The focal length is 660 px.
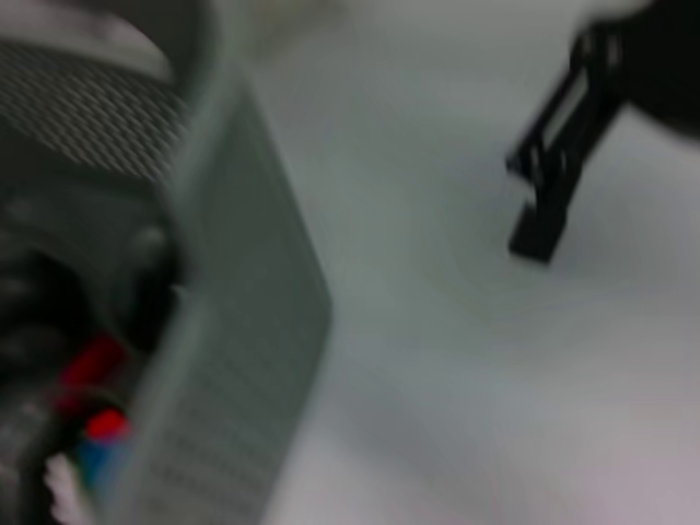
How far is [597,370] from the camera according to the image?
0.326m

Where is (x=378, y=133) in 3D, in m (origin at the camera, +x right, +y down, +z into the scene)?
(0.022, -0.080, 0.401)

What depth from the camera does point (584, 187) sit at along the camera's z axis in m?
0.364

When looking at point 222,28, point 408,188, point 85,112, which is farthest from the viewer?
point 408,188

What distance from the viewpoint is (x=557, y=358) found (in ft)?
1.089

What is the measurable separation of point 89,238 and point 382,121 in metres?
0.187

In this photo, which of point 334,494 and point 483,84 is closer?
point 334,494

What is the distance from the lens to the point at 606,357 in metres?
0.328

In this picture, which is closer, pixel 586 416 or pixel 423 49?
pixel 586 416

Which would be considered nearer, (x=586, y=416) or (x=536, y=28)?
(x=586, y=416)

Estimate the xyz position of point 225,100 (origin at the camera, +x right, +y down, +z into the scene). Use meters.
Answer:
(-0.031, -0.045, 0.179)

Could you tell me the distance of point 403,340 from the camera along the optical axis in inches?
13.76

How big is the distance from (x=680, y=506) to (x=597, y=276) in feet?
0.372

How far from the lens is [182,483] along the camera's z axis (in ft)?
0.721

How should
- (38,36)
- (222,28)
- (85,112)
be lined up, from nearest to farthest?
1. (222,28)
2. (38,36)
3. (85,112)

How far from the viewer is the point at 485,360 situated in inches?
13.31

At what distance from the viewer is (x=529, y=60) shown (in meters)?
0.400

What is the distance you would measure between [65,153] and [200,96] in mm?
227

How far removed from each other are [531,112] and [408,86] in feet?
0.246

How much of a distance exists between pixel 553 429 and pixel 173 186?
0.746 ft

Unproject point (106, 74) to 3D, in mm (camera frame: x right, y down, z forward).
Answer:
(-102, -84, 292)

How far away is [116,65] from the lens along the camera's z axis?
0.281m

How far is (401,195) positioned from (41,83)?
0.636 ft
